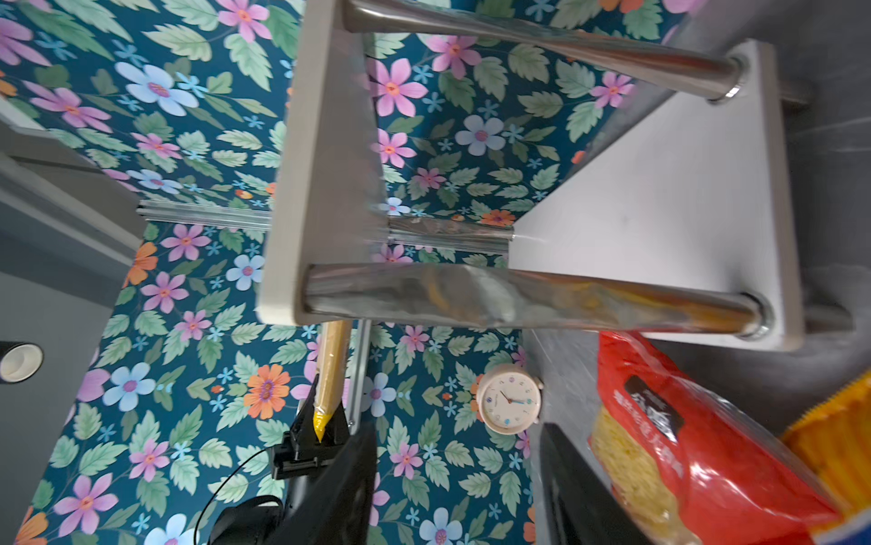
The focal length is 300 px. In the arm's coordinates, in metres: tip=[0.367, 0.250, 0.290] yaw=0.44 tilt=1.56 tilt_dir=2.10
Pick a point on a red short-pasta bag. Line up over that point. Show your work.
Red short-pasta bag: pixel (748, 494)
Spot straight below the gripper: (452, 437)
Gap right in the image: about -0.097 m, ignoring height (the point only appears right of the landing spot because of the viewpoint)
Gap up in the image: about 0.037 m, ignoring height (the point only appears below the landing spot because of the viewpoint)
Image right, in the arm's axes = (cos(yaw), sin(yaw)) = (cos(0.44), sin(0.44)) = (0.905, 0.426)
Image up, in the arm's axes = (-sin(yaw), cos(yaw)) = (-0.426, 0.905)
Move = gap right * image right + gap up * image up = -0.097 * (0.905, 0.426) + 0.037 * (-0.426, 0.905) = (-0.104, -0.008) m
Target = tip + move = (0.367, 0.250) + (-0.104, -0.008) = (0.263, 0.242) m
Distance to move = sqrt((-0.104)^2 + (-0.008)^2) = 0.104 m
Already lined up (within 0.02 m)? 0.104 >= 0.02, so no
